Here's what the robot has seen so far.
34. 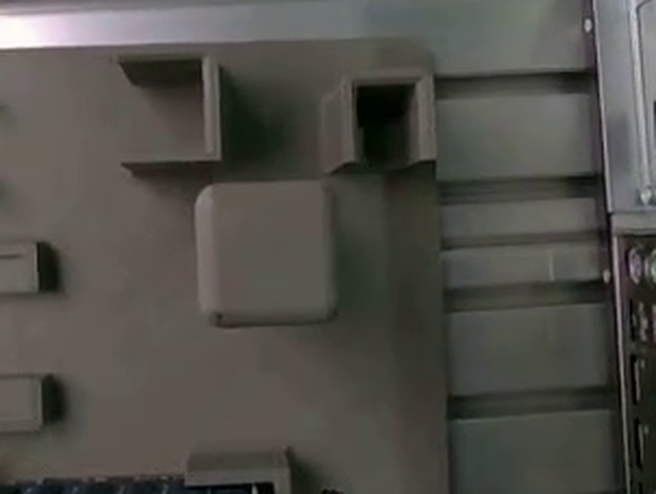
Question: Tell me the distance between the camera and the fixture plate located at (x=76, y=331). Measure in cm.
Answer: Around 30.4 cm

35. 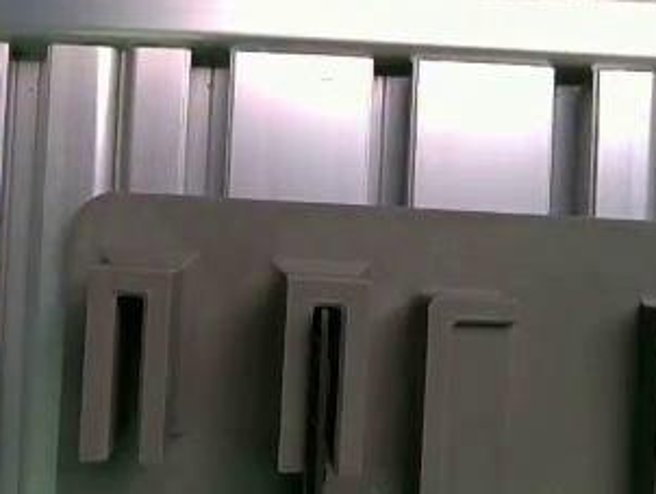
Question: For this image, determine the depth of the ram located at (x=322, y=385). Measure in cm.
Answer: Around 16.5 cm

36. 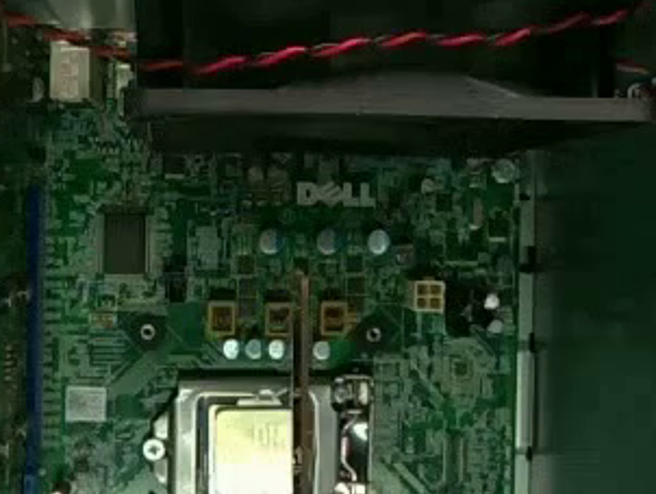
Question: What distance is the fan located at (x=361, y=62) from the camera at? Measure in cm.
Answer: Around 14.3 cm

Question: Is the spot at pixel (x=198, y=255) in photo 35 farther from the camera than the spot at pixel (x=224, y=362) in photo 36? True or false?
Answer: False

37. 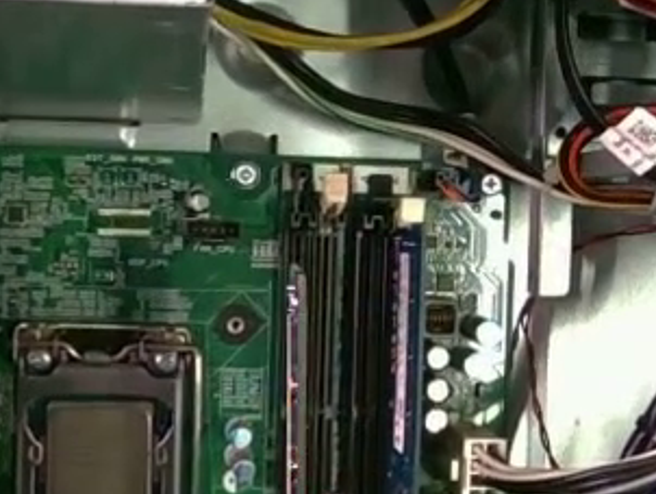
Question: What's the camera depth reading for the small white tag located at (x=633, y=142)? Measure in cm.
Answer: Around 19.5 cm

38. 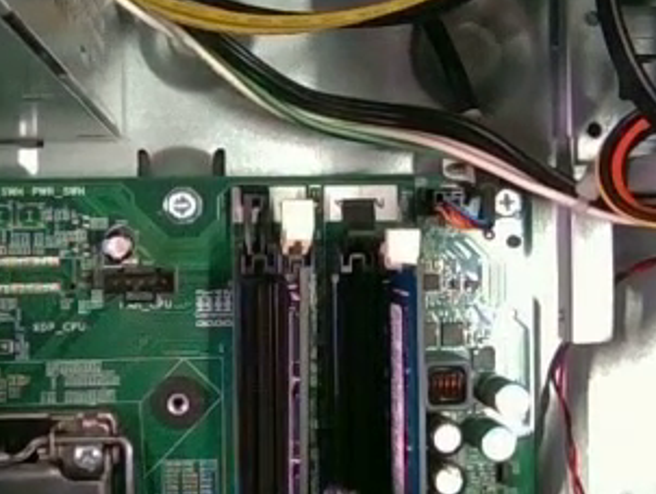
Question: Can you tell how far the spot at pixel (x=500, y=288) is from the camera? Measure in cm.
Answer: Around 20.1 cm

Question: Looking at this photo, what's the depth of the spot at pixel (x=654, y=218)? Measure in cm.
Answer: Around 18.4 cm

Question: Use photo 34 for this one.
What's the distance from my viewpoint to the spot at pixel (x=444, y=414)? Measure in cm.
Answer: Around 32.1 cm

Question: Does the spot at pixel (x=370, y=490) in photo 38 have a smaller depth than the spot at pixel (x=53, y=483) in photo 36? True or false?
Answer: True

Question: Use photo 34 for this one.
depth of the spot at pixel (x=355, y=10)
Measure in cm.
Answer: Around 32.2 cm

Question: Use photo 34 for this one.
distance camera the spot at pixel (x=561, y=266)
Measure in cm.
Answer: Around 33.2 cm

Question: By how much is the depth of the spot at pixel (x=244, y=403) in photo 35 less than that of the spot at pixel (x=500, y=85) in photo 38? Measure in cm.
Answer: 2.8 cm

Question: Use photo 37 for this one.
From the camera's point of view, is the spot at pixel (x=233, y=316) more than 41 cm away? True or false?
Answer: False

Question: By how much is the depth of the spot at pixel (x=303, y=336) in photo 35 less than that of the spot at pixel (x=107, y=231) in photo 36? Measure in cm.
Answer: 11.0 cm

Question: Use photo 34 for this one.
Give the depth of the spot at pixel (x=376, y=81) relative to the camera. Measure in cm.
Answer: Around 27.9 cm

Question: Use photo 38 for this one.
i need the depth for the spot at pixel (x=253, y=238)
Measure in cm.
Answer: Around 18.7 cm

